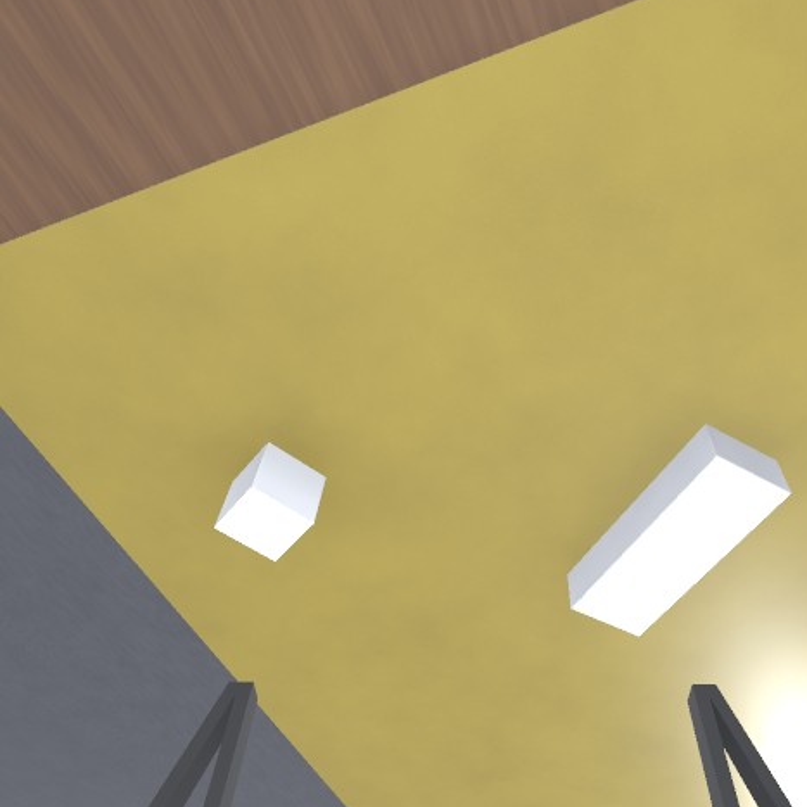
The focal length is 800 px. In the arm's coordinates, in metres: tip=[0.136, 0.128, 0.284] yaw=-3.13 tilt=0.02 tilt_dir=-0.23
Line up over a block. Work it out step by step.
Block: pixel (272, 501)
Going straight down, the gripper lands at: (484, 222)
Gap right in the picture: about -0.083 m
Gap up in the picture: about -0.108 m
Picture right, in the arm's axes = (cos(yaw), sin(yaw)) = (cos(-3.13), sin(-3.13)) = (-1.000, -0.012)
Picture up, in the arm's axes = (-sin(yaw), cos(yaw)) = (0.012, -1.000)
Move = gap right * picture right + gap up * picture up = -0.083 * (-1.000, -0.012) + (-0.108) * (0.012, -1.000) = (0.082, 0.109) m
Target = tip + move = (0.136, 0.128) + (0.082, 0.109) = (0.218, 0.237) m
Length of the move = sqrt(0.082^2 + 0.109^2) = 0.136 m
Already lined up (within 0.02 m)? 0.136 >= 0.02, so no
